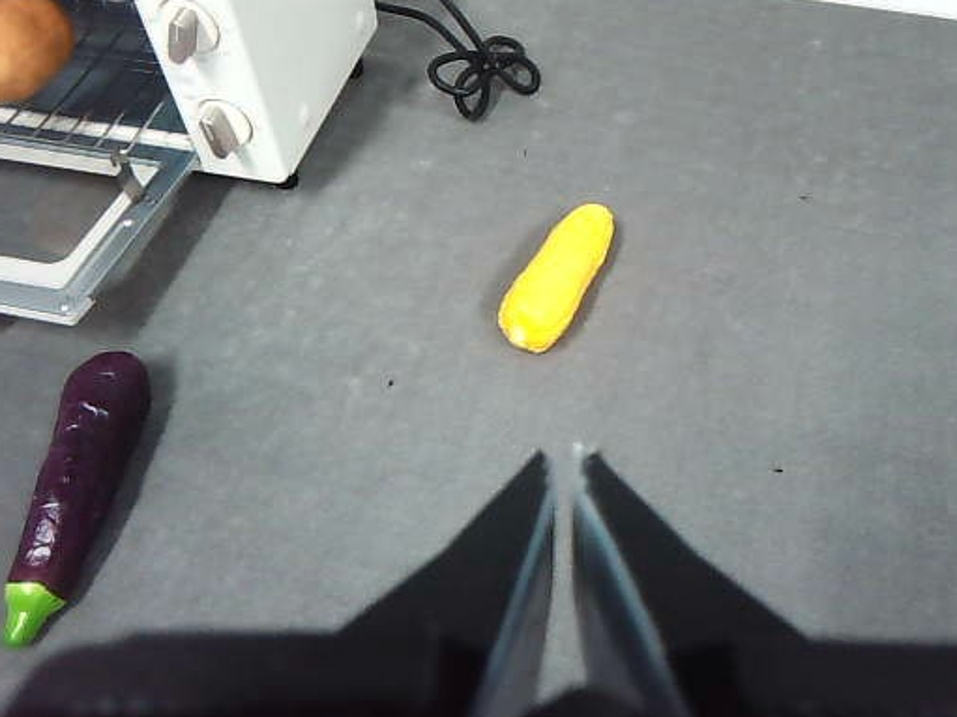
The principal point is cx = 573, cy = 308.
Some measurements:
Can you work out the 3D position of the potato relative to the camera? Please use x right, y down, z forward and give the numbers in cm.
-35.6, -16.8, 53.7
